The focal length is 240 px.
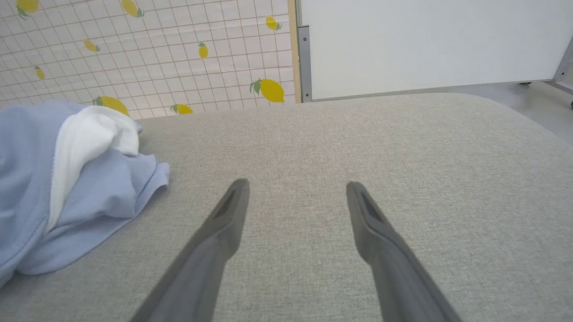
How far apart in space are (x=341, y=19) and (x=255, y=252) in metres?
0.968

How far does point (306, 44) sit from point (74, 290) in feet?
3.163

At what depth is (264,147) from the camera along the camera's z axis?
28.4 cm

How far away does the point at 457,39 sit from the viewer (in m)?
0.949

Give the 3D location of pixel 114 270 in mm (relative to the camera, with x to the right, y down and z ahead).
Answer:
(-124, 79, 174)

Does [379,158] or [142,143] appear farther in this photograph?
[142,143]

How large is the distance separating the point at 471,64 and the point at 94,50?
1416 millimetres

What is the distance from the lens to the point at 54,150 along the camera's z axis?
7.20 inches

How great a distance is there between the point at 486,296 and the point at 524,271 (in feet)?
0.128

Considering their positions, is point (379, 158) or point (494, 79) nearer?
point (379, 158)

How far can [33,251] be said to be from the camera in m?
0.174

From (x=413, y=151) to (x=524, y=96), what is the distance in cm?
124.5

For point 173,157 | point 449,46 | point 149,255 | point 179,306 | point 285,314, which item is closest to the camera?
point 179,306

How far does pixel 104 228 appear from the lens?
0.203 m

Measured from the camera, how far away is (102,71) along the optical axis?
0.823 m

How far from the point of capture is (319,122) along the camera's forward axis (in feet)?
1.086

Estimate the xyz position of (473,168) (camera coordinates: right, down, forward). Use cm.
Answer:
(18.6, 0.7, 23.8)

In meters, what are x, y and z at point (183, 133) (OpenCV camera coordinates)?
(-0.140, -0.038, 0.338)

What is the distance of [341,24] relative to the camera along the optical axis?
3.000ft

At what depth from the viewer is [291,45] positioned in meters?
0.788

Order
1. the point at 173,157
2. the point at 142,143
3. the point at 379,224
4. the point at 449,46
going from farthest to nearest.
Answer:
1. the point at 449,46
2. the point at 142,143
3. the point at 173,157
4. the point at 379,224

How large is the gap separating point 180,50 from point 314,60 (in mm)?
499
